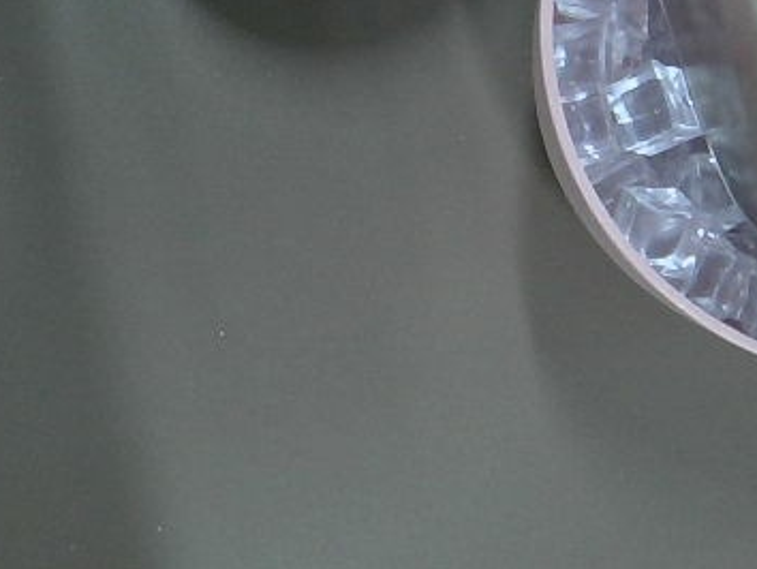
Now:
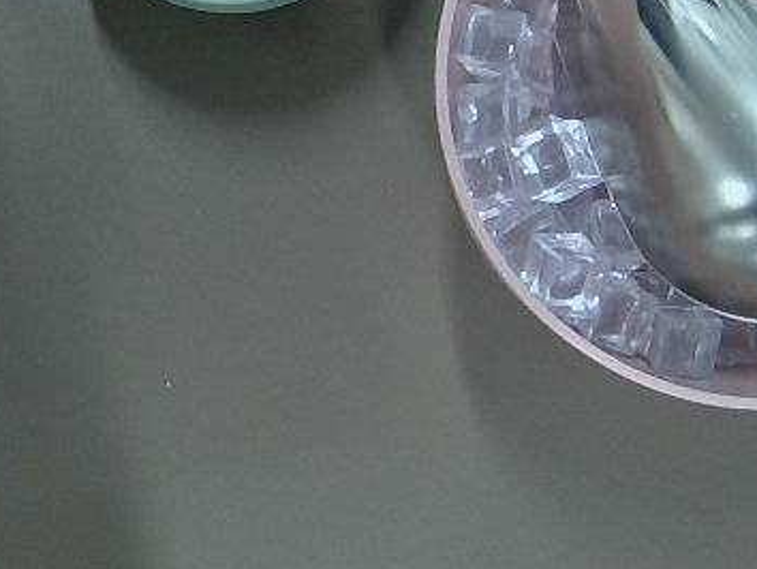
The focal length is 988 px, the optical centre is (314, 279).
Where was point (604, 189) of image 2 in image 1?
[702, 142]
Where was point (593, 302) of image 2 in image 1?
[687, 262]
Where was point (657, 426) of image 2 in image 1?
[731, 396]
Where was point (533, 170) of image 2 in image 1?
[626, 119]
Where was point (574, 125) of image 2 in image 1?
[673, 72]
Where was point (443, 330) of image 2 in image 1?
[512, 287]
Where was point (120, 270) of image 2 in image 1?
[176, 211]
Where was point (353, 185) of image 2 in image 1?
[424, 130]
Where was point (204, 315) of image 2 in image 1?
[262, 262]
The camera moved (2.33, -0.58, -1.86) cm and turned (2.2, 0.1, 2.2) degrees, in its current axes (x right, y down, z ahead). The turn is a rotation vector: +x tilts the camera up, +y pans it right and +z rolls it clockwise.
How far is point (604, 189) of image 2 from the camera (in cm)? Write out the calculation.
Same point in image 1: (702, 142)
Lens distortion: small
Without the rotation = (702, 142) rotated by (-2.2, -0.1, -2.2) degrees = (693, 166)
Shift in x = 693 - 604 = 89 px
Pixels from centre = 693 - 314 = 379 px
Depth = (focal length · move right - pixels from centre · move ahead) / shift = (988 · 2.33 - 379 · (-1.86)) / 89 = (2302.04 - (-704.94)) / 89 = 3006.98 / 89 = 33.8 cm
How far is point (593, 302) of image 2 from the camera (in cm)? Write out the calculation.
Same point in image 1: (687, 262)
Lens distortion: small
Without the rotation = (687, 262) rotated by (-2.2, -0.1, -2.2) degrees = (685, 286)
Shift in x = 685 - 593 = 92 px
Pixels from centre = 685 - 314 = 371 px
Depth = (focal length · move right - pixels from centre · move ahead) / shift = (988 · 2.33 - 371 · (-1.86)) / 92 = (2302.04 - (-690.06)) / 92 = 2992.1 / 92 = 32.5 cm
